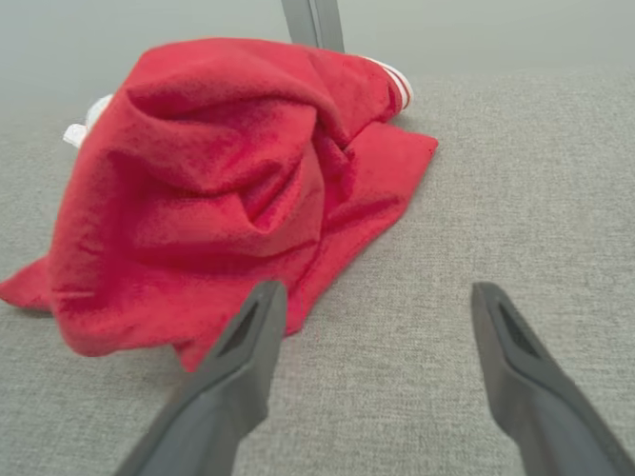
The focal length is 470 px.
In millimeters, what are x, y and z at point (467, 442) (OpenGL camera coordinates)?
(49, -67, -147)

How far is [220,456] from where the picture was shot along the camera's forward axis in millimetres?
74

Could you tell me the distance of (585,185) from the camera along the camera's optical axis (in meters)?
0.229

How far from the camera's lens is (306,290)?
198 mm

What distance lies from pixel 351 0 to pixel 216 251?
59.1cm

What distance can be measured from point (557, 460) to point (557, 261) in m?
0.149

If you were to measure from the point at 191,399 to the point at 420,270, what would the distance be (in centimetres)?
14.4

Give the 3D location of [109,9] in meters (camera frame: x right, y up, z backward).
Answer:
(-0.307, 0.338, -0.732)

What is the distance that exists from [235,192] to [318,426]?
87 millimetres

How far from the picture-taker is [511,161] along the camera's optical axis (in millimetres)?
255

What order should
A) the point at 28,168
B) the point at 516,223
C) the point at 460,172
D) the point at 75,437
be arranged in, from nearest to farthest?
the point at 75,437 < the point at 516,223 < the point at 460,172 < the point at 28,168

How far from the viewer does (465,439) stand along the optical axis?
0.148 metres

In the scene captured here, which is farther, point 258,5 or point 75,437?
point 258,5

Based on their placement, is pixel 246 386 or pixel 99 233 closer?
pixel 246 386

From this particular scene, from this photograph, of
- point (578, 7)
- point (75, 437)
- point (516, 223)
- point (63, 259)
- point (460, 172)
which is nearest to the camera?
point (63, 259)

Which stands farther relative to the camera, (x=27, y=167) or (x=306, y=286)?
(x=27, y=167)

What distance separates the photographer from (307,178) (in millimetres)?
180

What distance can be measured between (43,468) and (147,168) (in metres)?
0.116

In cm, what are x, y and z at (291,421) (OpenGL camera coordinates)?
(-0.9, -6.5, -16.5)

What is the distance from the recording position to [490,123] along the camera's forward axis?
294 millimetres

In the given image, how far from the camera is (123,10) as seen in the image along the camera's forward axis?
0.727m

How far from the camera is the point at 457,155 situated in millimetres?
267

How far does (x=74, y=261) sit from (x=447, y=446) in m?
0.133
